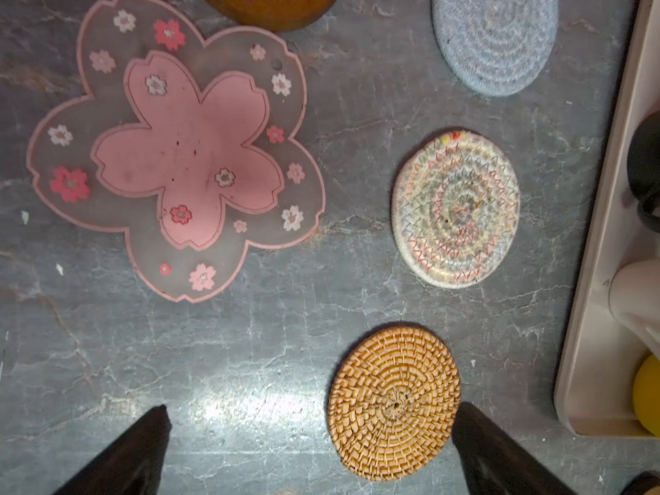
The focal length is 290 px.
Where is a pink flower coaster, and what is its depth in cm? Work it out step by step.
Location: (170, 158)
Opposite edges: (135, 269), (242, 27)
Size in pixels = √((242 - 135)² + (269 - 27)²) = 265 px
True size ≈ 14.3 cm
Depth = focal length × true size / size in pixels = 290 × 14.3 / 265 = 15.6 cm
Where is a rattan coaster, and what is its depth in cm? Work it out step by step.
Location: (396, 388)
Opposite edges: (370, 479), (415, 328)
Size in pixels = √((415 - 370)² + (479 - 328)²) = 158 px
True size ≈ 10.7 cm
Depth = focal length × true size / size in pixels = 290 × 10.7 / 158 = 19.6 cm
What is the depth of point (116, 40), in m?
0.152
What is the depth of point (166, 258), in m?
0.166
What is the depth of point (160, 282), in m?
0.165
